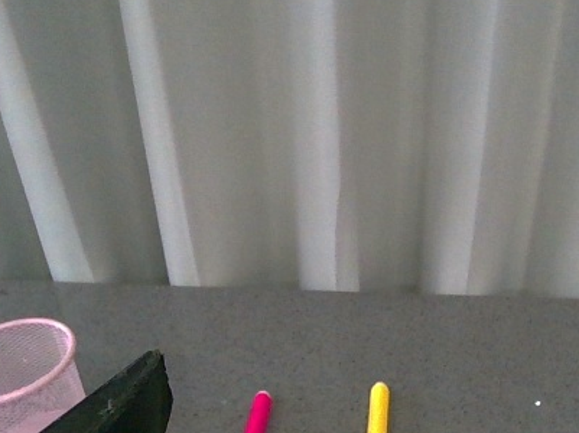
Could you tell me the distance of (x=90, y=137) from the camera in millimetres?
638

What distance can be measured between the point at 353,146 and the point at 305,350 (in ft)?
0.682

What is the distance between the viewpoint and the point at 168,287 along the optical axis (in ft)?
2.206

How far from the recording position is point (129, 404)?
3.37 inches

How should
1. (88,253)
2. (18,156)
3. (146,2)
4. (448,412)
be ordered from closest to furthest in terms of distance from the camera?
(448,412) < (146,2) < (18,156) < (88,253)

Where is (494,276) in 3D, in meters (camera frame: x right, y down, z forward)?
(0.234, 0.069, 0.636)

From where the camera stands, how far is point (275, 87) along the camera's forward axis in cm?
59.8

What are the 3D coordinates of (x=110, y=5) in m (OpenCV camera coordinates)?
(-0.172, -0.204, 0.585)

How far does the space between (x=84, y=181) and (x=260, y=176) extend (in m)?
0.188

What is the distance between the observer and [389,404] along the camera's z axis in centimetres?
47.8

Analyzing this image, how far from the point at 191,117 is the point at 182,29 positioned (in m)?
0.083

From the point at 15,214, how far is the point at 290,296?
0.344 metres

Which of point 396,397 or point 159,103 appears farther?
point 159,103

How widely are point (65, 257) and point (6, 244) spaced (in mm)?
103

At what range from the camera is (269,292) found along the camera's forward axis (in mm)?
652

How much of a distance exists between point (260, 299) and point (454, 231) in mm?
223

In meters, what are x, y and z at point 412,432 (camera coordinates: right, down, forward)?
(0.099, 0.174, 0.448)

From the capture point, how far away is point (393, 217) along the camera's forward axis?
0.644 metres

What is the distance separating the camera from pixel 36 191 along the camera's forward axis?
2.075ft

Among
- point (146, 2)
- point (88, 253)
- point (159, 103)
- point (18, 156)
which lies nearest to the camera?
point (146, 2)

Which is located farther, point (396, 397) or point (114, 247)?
point (114, 247)

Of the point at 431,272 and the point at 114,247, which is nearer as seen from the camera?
the point at 431,272

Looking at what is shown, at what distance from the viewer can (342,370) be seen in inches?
20.62
